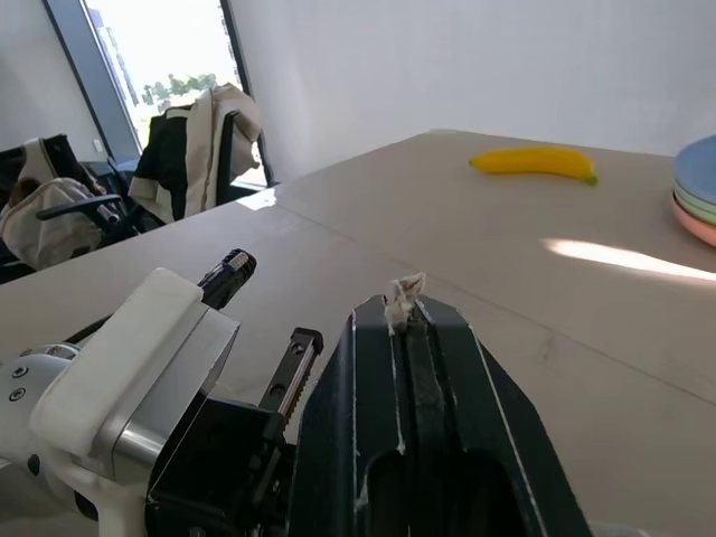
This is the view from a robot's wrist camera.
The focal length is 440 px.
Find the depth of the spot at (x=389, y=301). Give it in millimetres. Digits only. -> 86
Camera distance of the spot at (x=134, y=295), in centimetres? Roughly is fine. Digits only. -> 12
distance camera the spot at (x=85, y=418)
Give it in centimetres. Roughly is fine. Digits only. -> 10
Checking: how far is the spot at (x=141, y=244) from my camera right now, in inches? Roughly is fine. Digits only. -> 24
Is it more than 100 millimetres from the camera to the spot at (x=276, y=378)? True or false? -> true
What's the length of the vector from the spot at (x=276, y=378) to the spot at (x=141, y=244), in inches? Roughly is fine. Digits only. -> 20
